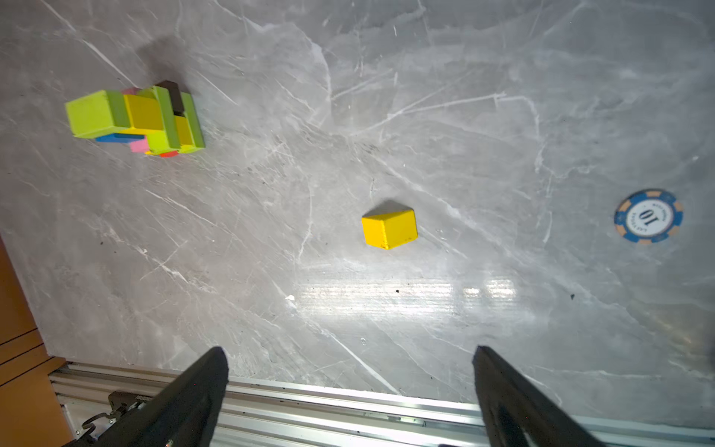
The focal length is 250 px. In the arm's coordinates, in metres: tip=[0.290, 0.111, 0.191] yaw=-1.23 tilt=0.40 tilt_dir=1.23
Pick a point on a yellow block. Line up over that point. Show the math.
Yellow block: at (391, 230)
Spot straight below the gripper: (398, 236)
Offset right in the image ≈ -0.007 m
Offset up in the image ≈ 0.007 m
Image right, in the arm's axes = (cos(yaw), sin(yaw)) = (cos(-1.23), sin(-1.23)) = (0.334, -0.942)
Image up, in the arm's axes = (-sin(yaw), cos(yaw)) = (0.942, 0.334)
Move = offset right * image right + offset up * image up = -0.007 * (0.334, -0.942) + 0.007 * (0.942, 0.334) = (0.004, 0.009) m
New position = tip + move = (0.290, 0.111) + (0.004, 0.009) = (0.294, 0.120) m
Distance to move = sqrt(0.004^2 + 0.009^2) = 0.010 m
Already lined up (within 0.02 m)? 0.010 < 0.02, so yes
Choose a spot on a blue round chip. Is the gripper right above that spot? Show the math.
Blue round chip: at (644, 213)
Spot straight below the gripper: (398, 236)
Offset right in the image ≈ 0.190 m
Offset up in the image ≈ 0.030 m
Image right, in the arm's axes = (cos(yaw), sin(yaw)) = (cos(-1.23), sin(-1.23)) = (0.334, -0.942)
Image up, in the arm's axes = (-sin(yaw), cos(yaw)) = (0.942, 0.334)
Move = offset right * image right + offset up * image up = 0.190 * (0.334, -0.942) + 0.030 * (0.942, 0.334) = (0.092, -0.169) m
New position = tip + move = (0.290, 0.111) + (0.092, -0.169) = (0.382, -0.058) m
Distance to move = sqrt(0.092^2 + (-0.169)^2) = 0.192 m
Lined up (within 0.02 m)? 0.192 >= 0.02, so no
